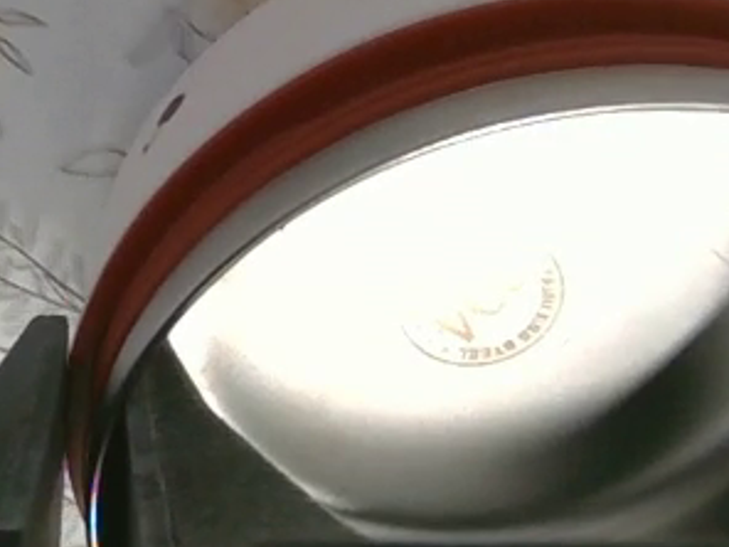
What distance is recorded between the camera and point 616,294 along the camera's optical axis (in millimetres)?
167

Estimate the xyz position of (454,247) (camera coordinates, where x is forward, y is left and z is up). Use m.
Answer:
(0.157, -0.012, 0.004)

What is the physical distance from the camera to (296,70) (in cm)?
10.9

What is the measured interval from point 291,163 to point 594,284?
73 millimetres

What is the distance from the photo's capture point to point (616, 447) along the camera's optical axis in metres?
0.18

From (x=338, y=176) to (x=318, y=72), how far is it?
0.01 meters

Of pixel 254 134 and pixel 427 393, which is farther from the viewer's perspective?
pixel 427 393

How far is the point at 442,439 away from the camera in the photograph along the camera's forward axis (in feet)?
0.58

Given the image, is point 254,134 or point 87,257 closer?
point 254,134

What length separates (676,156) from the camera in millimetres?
155

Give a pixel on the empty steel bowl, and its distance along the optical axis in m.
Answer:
(641, 311), 0.169 m

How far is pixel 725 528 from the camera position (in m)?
0.17

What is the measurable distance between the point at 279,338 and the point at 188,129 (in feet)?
0.16

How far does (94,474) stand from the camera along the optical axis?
116 mm

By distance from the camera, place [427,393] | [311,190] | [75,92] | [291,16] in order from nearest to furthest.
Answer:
1. [311,190]
2. [291,16]
3. [75,92]
4. [427,393]

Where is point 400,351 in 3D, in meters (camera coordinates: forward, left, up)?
(0.166, -0.004, -0.011)

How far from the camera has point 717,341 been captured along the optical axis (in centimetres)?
17.1
